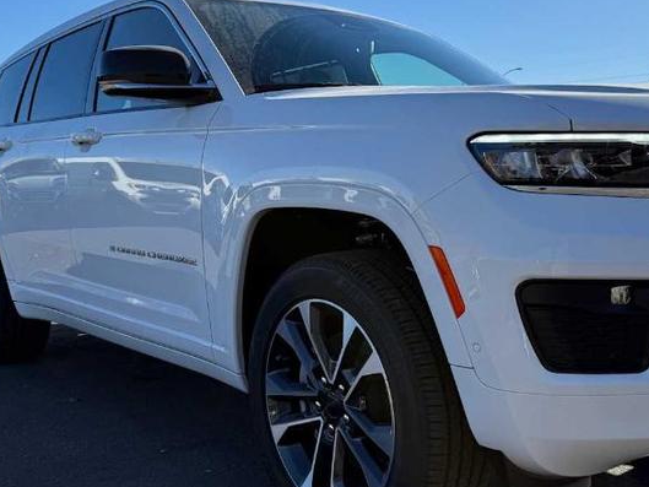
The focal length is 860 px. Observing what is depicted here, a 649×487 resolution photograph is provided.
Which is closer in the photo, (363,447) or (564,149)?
(564,149)

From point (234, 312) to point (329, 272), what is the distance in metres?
0.56

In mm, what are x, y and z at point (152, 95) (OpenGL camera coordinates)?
(-605, 527, -3113)

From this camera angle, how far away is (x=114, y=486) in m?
3.27

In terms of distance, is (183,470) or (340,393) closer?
(340,393)

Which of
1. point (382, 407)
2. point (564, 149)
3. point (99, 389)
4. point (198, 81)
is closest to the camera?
point (564, 149)

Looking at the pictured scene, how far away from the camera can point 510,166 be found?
206 centimetres

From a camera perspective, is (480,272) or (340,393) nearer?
(480,272)

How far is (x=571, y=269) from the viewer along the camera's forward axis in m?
1.95

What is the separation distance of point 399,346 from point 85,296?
7.26 feet

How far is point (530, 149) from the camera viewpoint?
6.70ft

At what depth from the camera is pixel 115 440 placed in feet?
12.4

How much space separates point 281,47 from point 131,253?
1.03 m

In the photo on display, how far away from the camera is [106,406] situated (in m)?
4.34

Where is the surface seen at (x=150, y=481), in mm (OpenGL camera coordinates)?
(-657, -904, -3310)

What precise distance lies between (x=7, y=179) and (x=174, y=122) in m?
1.91

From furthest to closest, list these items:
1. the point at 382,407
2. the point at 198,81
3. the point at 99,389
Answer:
1. the point at 99,389
2. the point at 198,81
3. the point at 382,407

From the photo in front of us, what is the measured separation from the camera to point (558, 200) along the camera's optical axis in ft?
6.55

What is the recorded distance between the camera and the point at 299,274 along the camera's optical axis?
2652 millimetres

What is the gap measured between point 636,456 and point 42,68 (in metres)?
3.92

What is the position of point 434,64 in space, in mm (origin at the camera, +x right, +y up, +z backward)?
(501, 811, -3856)

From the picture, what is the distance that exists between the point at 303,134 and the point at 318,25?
3.85 feet

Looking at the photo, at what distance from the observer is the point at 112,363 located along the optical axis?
527 cm
